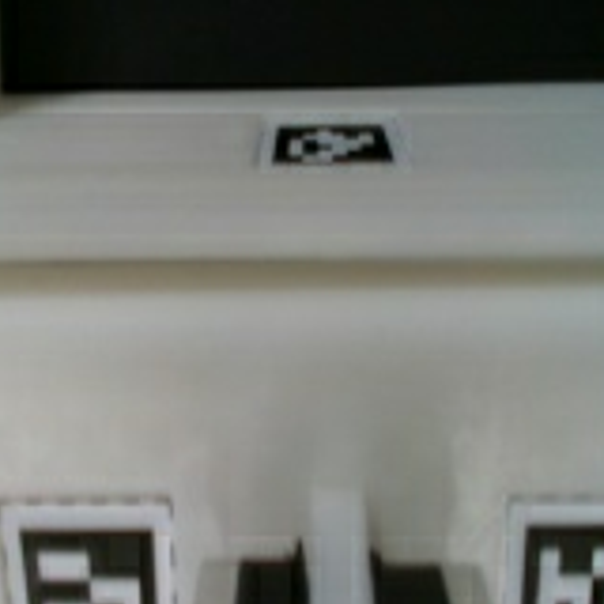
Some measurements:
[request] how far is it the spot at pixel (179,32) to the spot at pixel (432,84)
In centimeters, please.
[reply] around 5.5cm
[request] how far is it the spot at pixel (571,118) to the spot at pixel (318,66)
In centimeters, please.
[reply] around 5.4cm
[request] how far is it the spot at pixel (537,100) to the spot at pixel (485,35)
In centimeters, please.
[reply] around 1.3cm
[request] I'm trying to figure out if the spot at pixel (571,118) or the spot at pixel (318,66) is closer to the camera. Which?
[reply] the spot at pixel (571,118)
